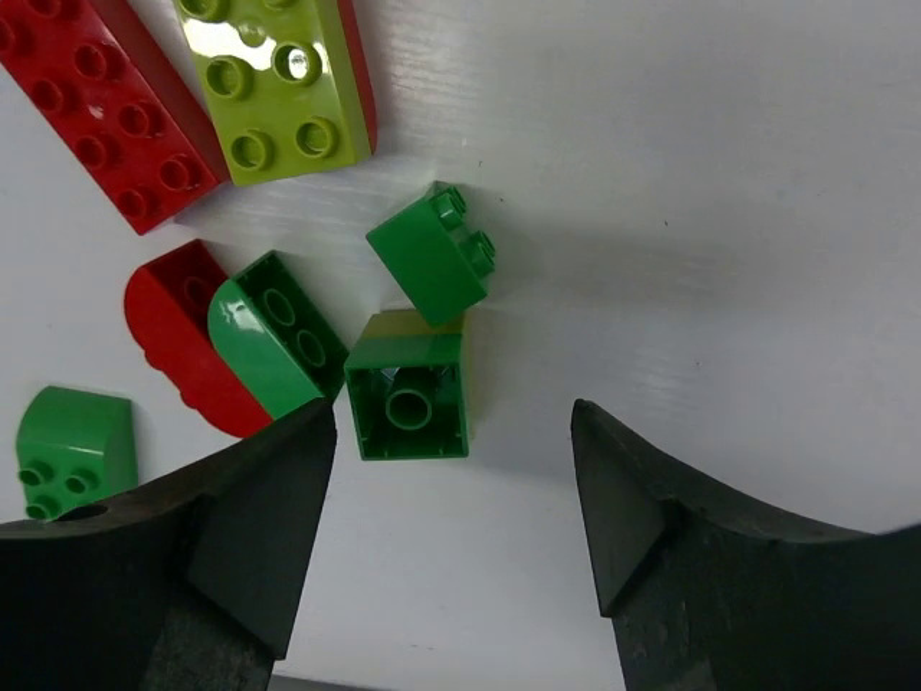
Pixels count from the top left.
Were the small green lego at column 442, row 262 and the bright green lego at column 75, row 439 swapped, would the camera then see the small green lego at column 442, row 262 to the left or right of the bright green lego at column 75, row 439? Left
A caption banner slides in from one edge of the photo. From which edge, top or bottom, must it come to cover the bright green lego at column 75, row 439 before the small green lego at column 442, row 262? Bottom
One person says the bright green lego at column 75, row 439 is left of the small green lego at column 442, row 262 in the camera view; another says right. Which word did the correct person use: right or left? Left
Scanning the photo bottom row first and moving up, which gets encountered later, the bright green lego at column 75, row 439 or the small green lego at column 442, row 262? The small green lego
